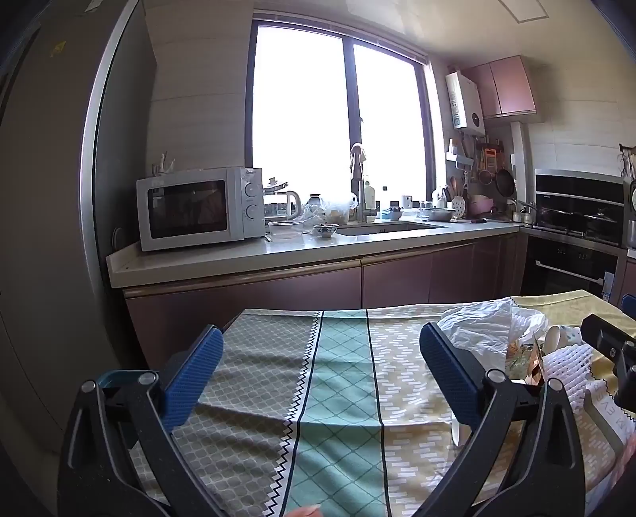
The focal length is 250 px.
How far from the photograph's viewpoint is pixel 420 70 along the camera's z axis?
1525mm

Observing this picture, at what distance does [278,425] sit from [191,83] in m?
1.37

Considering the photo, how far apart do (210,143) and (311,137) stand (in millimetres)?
595

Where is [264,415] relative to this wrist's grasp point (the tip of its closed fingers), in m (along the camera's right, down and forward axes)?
(-0.059, 0.132, 0.084)

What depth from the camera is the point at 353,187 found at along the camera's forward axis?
1.38 metres

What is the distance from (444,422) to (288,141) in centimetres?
139.9

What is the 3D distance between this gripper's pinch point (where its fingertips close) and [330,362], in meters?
0.22

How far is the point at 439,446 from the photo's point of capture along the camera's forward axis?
16.0 cm

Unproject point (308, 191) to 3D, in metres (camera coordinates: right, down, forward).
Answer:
(-0.069, -0.370, 1.355)

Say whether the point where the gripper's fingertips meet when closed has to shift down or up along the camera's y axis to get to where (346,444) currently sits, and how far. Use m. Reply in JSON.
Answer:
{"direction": "down", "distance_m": 0.143}

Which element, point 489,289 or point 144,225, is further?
point 489,289

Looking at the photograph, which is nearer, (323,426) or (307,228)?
(323,426)

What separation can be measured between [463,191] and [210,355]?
2035mm

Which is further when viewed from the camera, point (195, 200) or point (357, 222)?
point (357, 222)

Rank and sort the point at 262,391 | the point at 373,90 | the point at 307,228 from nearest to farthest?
the point at 262,391, the point at 307,228, the point at 373,90

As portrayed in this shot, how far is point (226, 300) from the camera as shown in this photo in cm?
60.8

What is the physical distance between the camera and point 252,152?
3.915ft

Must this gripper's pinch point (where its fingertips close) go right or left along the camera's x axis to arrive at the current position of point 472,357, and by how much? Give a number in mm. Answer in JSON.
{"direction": "right", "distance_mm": 59}

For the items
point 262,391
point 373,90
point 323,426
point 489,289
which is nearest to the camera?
point 323,426

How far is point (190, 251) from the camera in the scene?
0.70 meters

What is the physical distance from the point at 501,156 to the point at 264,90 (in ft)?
6.67

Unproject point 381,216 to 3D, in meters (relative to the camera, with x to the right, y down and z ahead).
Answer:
(0.351, -0.234, 1.394)

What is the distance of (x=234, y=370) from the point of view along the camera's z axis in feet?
0.96

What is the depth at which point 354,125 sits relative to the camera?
1398 millimetres

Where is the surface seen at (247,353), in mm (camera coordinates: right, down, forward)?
(-109, 142, 329)

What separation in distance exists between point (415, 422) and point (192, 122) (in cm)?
130.5

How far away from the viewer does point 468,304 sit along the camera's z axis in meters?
0.43
